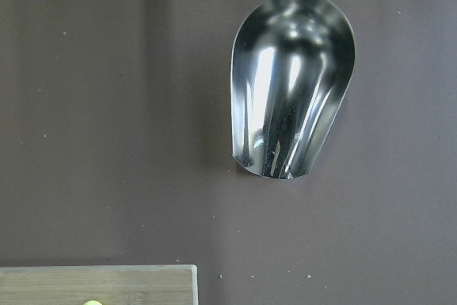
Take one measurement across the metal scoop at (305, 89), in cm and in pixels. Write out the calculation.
True size ≈ 9.3 cm
Edges: (231, 89), (346, 89)
Apparent size = 346 - 231 = 115 px
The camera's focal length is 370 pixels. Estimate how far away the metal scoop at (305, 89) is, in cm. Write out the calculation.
Depth = focal length · true size / apparent size = 370 · 9.3 / 115 = 29.9 cm
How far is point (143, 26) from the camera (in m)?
0.333
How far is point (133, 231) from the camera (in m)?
0.342
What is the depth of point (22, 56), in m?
0.339
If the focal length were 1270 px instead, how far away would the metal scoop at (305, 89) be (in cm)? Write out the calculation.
Depth = focal length · true size / apparent size = 1270 · 9.3 / 115 = 102.7 cm
